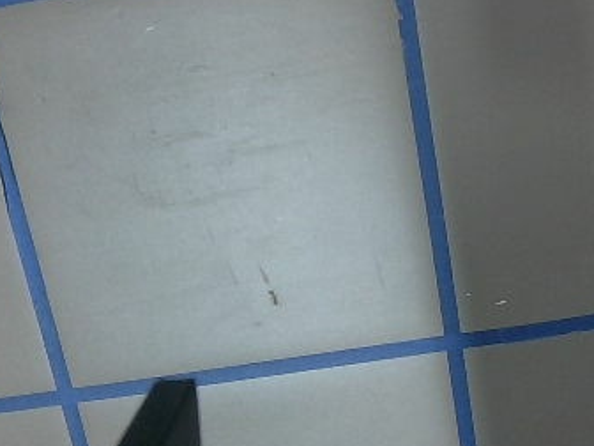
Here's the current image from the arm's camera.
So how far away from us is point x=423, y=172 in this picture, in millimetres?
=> 467 mm
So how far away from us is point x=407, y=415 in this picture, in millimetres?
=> 507 mm
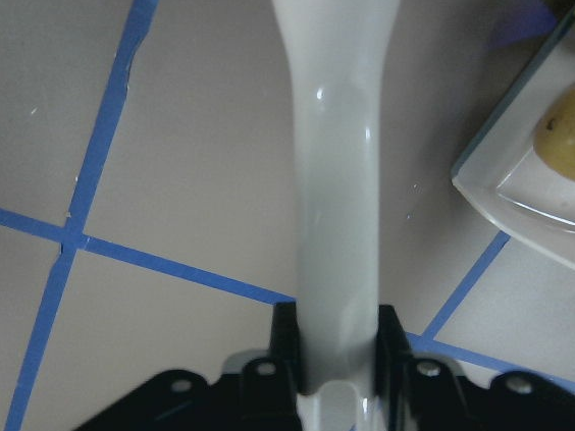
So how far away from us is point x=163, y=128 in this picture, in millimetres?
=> 243 mm
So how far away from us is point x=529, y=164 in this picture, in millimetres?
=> 273 mm
